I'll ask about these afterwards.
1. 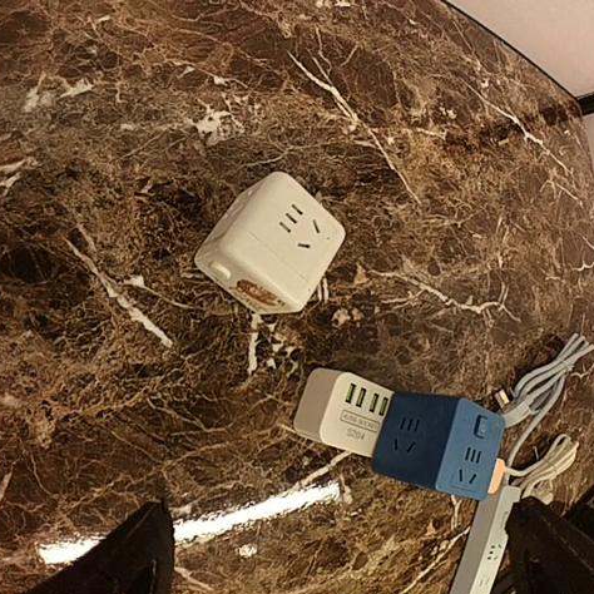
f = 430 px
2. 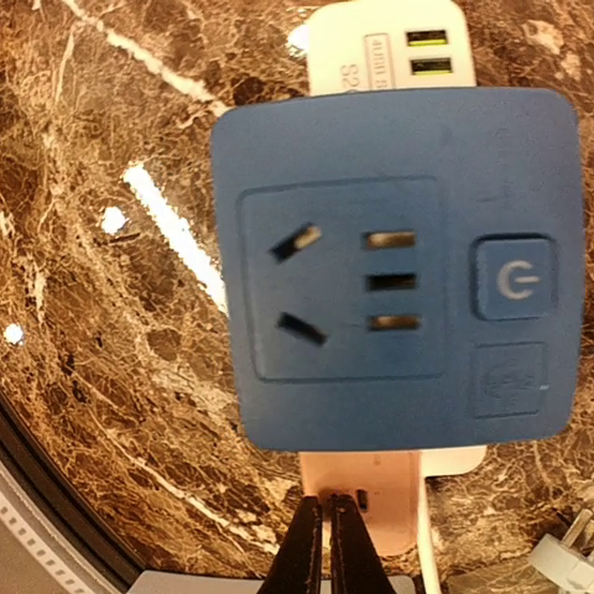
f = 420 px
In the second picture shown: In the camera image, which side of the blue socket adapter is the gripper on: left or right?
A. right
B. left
B. left
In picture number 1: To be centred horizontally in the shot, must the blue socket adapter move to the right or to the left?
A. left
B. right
A. left
